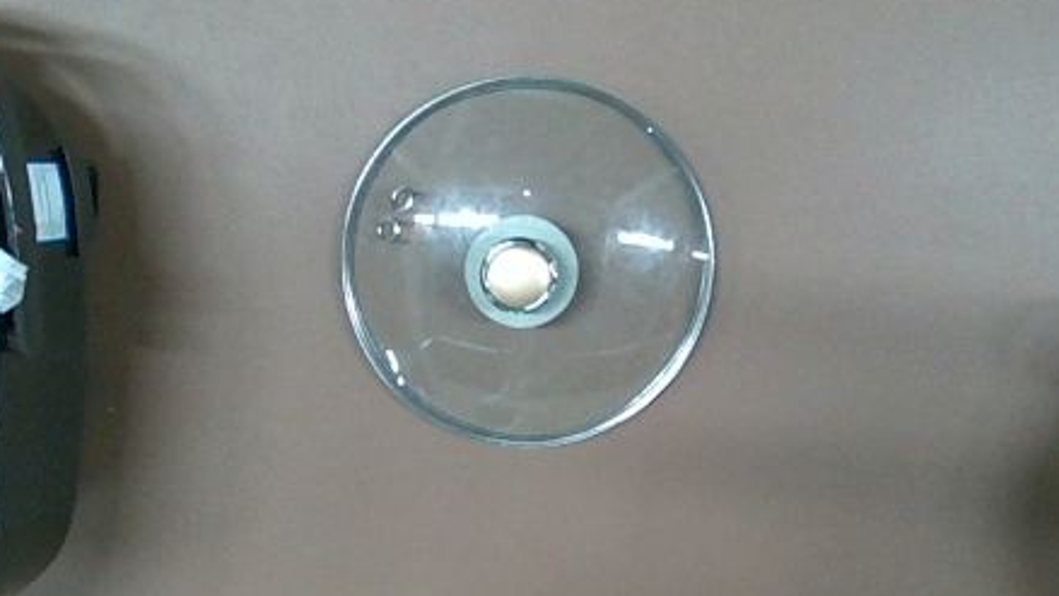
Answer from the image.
Need depth of the lid located at [527, 235] from the camera. (Unit: cm) -> about 56.4cm
I'm wondering whether the lid located at [527, 235] is less wide than 50cm. -> yes
